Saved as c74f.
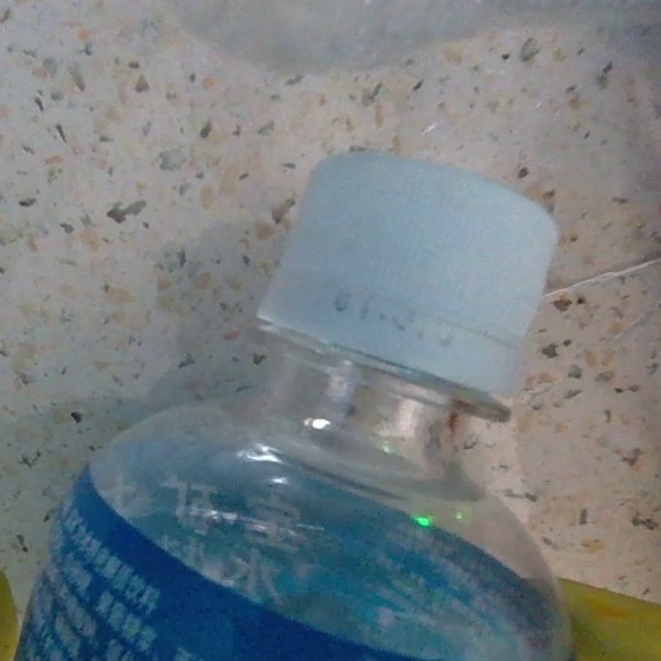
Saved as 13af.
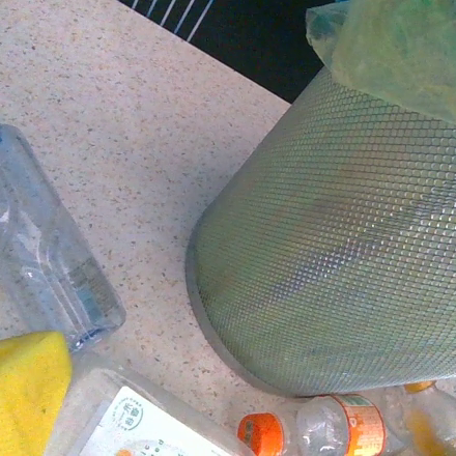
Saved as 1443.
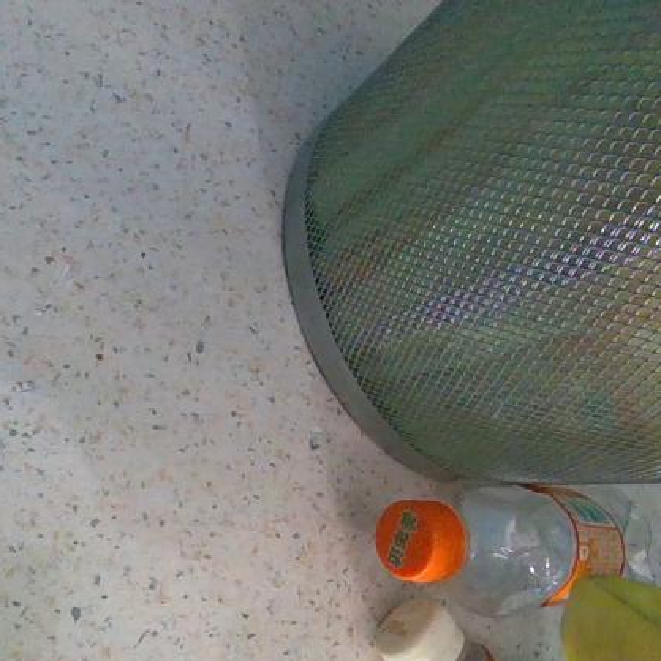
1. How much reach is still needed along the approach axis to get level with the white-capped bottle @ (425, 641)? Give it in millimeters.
approximately 108 mm
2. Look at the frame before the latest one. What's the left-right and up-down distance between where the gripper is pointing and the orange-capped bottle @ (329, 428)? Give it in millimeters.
46 mm to the right; 204 mm down
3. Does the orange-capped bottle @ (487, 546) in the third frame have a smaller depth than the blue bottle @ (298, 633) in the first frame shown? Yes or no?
no
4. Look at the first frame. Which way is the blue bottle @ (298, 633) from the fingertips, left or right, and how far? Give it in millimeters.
4 mm to the right
